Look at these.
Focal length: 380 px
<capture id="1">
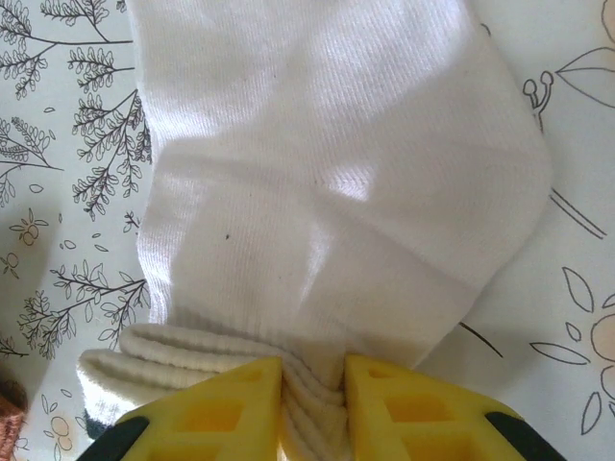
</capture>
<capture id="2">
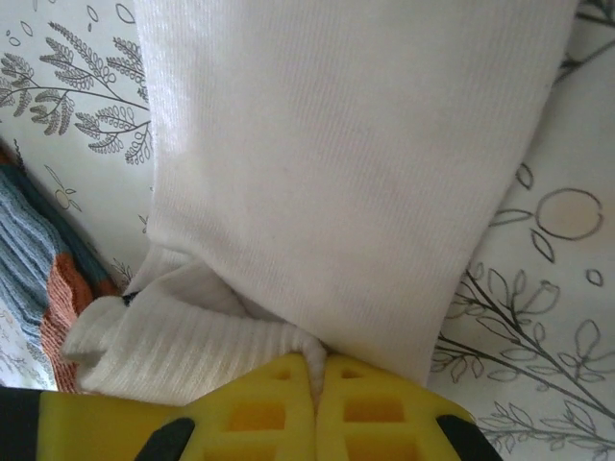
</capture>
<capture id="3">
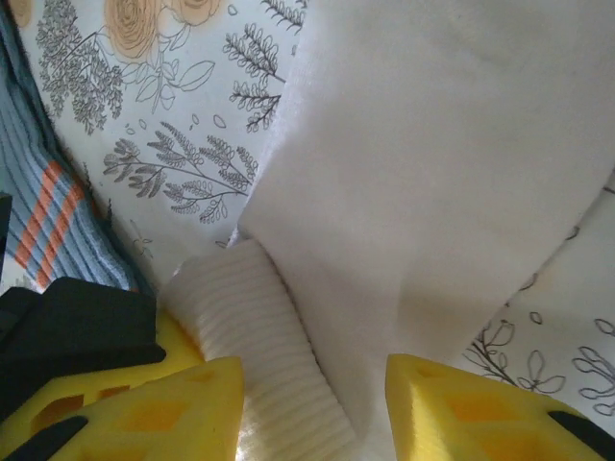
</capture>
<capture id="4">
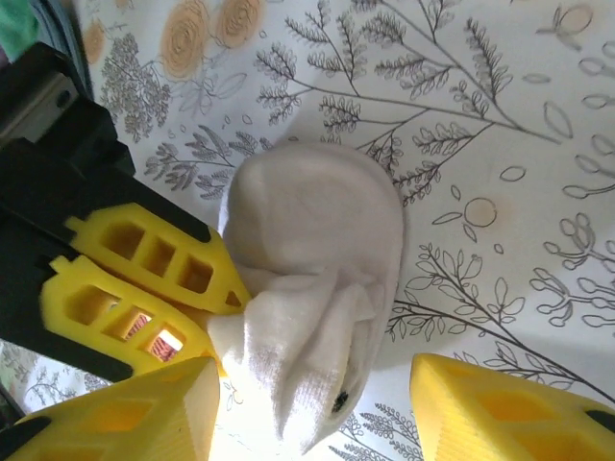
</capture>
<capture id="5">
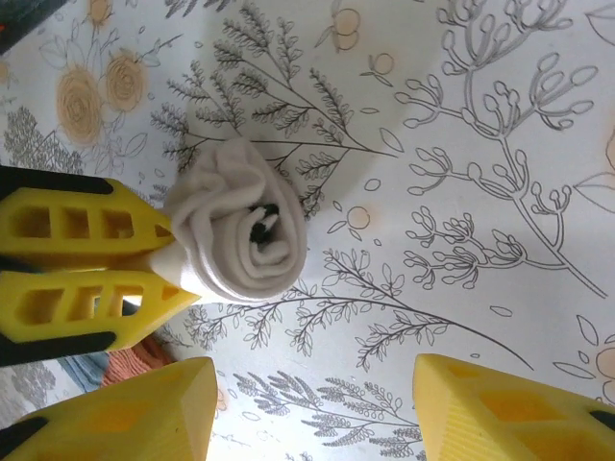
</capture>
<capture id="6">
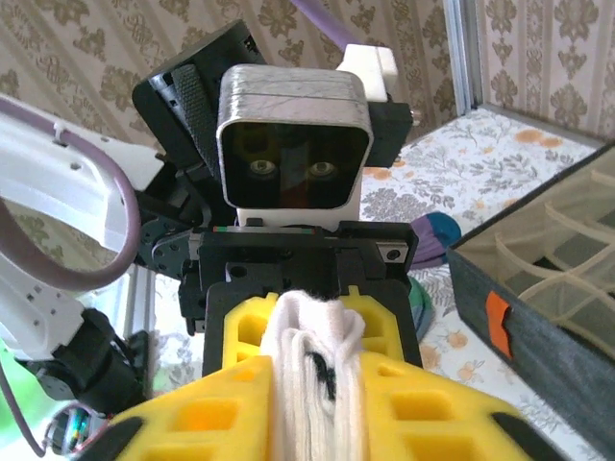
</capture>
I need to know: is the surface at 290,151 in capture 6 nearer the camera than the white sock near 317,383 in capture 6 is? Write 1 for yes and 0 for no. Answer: 0
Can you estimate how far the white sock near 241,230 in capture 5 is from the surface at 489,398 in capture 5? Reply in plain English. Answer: It's about 0.085 meters.
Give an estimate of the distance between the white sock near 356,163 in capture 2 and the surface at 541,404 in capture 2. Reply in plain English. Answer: Best guess: 0.061 meters.
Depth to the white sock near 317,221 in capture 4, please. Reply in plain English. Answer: 0.138 meters from the camera.
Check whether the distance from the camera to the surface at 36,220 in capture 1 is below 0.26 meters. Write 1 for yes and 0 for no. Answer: 1
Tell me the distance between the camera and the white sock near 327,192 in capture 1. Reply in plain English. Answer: About 0.087 meters from the camera.
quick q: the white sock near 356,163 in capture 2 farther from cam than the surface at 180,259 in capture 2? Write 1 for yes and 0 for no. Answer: 0
